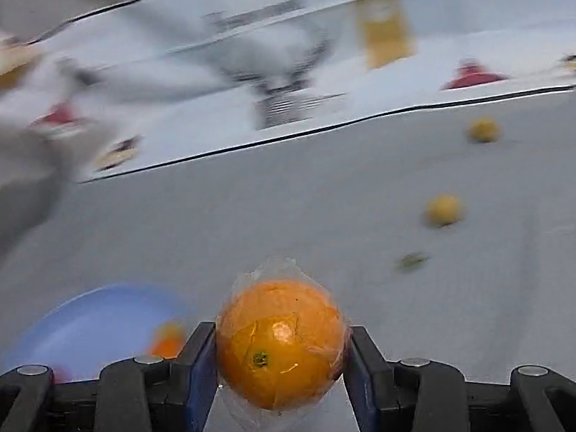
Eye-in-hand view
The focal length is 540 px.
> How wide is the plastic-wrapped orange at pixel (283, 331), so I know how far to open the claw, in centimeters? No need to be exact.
3
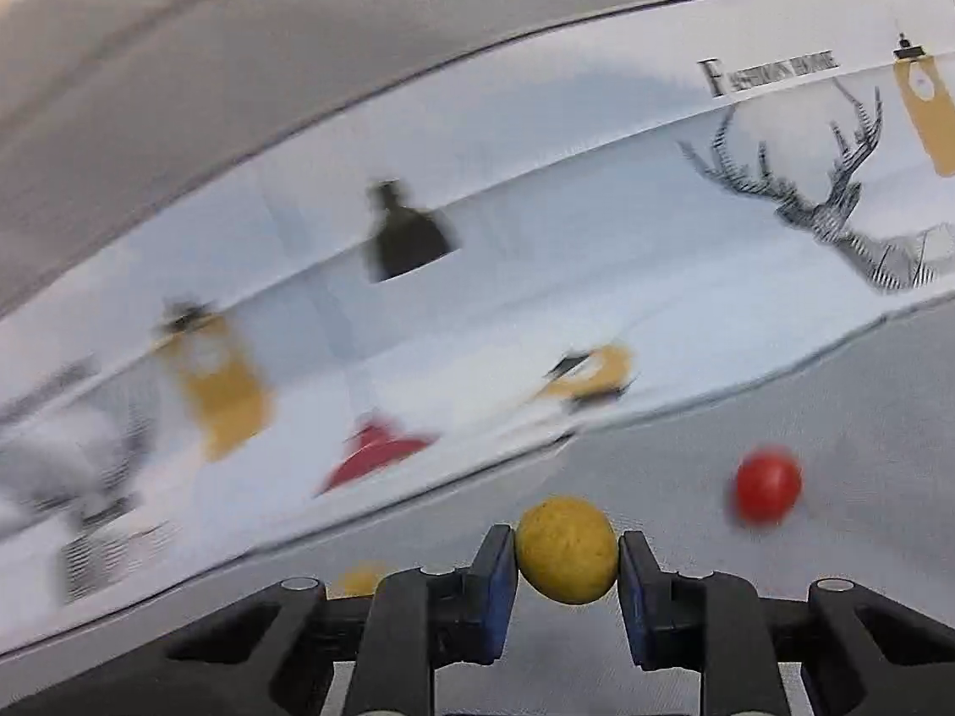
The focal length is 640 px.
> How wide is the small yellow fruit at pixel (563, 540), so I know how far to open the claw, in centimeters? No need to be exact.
2
